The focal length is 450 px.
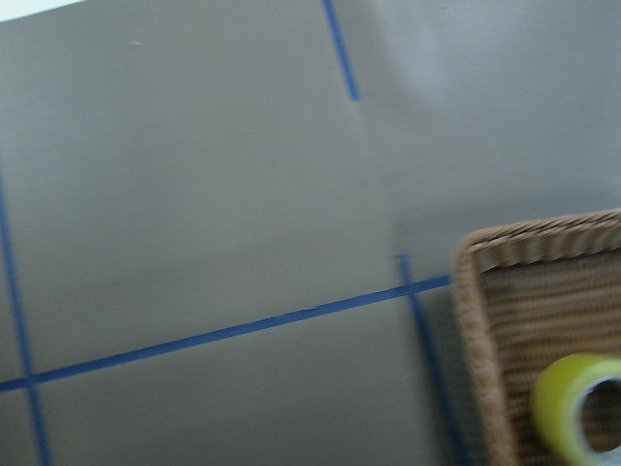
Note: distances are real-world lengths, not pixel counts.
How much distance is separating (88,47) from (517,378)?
0.575 m

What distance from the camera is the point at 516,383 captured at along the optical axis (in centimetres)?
42.7

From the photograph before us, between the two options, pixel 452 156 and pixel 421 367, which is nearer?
pixel 421 367

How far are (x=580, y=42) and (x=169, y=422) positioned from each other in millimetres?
586

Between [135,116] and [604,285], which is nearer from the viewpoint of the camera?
[604,285]

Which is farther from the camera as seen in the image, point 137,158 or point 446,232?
point 137,158

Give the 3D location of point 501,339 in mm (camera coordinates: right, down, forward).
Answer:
(182, 99, 432)

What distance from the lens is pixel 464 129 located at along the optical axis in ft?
1.562

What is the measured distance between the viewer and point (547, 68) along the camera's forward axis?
1.576 ft

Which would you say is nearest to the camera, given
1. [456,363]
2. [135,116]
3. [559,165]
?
[456,363]

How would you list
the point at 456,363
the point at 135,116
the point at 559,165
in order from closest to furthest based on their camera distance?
the point at 456,363 < the point at 559,165 < the point at 135,116

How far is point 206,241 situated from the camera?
0.475 meters

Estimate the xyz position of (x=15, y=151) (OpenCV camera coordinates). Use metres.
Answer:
(-0.329, -0.093, 0.500)

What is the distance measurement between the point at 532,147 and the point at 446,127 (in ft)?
0.295

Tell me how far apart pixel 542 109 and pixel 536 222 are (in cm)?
15.6

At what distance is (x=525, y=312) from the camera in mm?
438

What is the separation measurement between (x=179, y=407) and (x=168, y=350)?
0.057 m

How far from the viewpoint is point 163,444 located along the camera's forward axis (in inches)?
17.73

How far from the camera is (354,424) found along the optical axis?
0.435m

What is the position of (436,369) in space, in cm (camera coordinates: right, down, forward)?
(12.0, 12.9, 43.4)

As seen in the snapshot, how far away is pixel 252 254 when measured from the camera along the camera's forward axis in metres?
0.470

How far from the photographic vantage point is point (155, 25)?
20.12 inches

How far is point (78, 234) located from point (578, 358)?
1.690 feet
